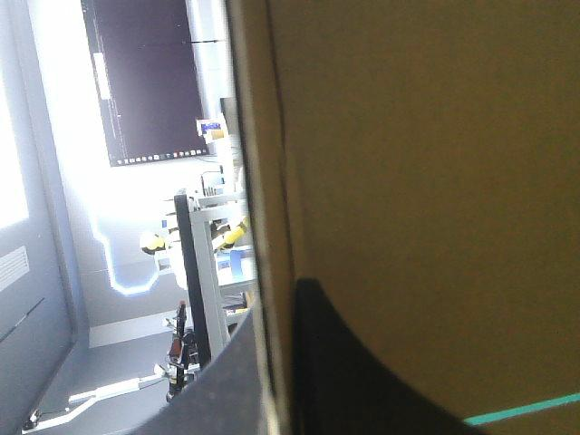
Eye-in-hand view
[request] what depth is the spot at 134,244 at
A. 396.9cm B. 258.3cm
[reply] A.
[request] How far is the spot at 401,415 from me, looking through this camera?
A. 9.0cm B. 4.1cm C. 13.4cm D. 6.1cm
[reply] D.
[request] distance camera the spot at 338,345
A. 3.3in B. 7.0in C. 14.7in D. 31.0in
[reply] A.
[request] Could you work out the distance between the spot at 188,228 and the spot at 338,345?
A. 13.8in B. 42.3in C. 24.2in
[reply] C.
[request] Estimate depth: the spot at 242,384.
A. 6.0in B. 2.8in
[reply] B.
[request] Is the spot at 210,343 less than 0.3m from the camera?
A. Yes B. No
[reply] B.
